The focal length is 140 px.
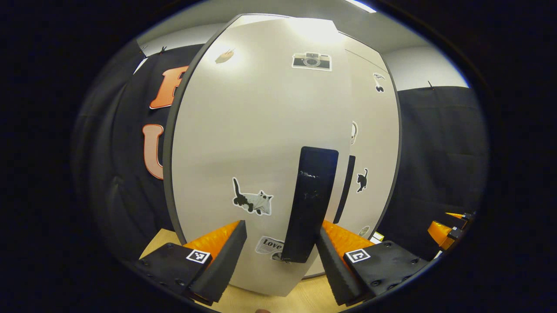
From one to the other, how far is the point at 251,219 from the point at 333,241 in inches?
3.87

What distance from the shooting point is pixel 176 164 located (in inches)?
5.76

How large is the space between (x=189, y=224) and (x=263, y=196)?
0.136 metres

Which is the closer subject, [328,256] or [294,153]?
[328,256]

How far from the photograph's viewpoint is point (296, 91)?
5.23 inches

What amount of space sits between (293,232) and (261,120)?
0.452 ft

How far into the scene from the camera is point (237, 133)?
0.461 ft

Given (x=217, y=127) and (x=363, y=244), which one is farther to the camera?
(x=217, y=127)

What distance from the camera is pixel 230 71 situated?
136 millimetres

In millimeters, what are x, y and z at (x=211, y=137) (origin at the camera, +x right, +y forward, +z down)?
(-75, 142, -26)

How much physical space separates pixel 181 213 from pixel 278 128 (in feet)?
0.635

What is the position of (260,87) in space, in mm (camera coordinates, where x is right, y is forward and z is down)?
(-19, 135, -88)

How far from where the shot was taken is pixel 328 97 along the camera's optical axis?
130 mm

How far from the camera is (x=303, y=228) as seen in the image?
0.125 m

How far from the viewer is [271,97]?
0.444ft

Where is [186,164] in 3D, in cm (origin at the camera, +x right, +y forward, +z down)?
(-11.4, 14.6, 0.9)

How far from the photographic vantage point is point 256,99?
13.7cm

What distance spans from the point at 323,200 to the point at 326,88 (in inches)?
5.23

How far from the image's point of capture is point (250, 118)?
138 mm

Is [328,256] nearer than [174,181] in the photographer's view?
Yes

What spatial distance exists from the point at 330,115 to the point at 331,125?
12 millimetres
